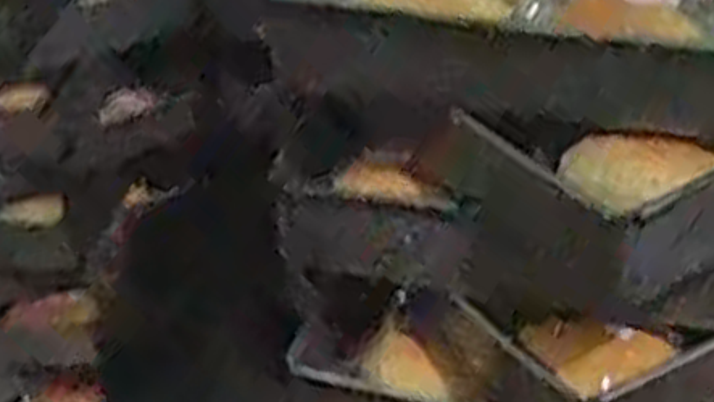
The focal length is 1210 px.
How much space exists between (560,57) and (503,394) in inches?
9.25

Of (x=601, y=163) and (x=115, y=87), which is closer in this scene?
(x=601, y=163)

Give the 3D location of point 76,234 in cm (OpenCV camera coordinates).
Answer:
(-27.9, 3.3, 125.9)

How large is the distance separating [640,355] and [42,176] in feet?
2.34

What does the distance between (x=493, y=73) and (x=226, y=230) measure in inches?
26.91

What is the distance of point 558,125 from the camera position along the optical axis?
24.89 inches

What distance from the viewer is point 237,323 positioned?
1316mm

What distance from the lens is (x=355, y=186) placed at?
27.83 inches

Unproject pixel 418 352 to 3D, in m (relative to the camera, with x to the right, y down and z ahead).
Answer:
(0.038, 0.093, 0.745)

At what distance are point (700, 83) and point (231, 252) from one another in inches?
30.08

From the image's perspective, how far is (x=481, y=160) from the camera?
661 millimetres

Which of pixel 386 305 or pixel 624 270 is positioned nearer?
pixel 624 270

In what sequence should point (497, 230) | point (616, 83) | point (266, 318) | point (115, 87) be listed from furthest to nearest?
1. point (266, 318)
2. point (115, 87)
3. point (497, 230)
4. point (616, 83)

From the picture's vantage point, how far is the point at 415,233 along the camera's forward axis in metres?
0.70

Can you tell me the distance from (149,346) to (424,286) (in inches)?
26.57

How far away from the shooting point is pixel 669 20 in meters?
0.63

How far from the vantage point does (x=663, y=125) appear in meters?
0.62

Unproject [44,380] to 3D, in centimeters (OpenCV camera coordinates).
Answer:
(-32.4, 18.6, 132.1)

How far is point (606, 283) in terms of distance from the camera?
671 millimetres

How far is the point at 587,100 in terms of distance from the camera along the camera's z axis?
2.020 feet

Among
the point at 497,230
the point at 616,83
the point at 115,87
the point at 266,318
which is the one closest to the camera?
the point at 616,83

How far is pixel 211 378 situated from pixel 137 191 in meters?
0.23

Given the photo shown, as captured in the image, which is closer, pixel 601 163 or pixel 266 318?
pixel 601 163
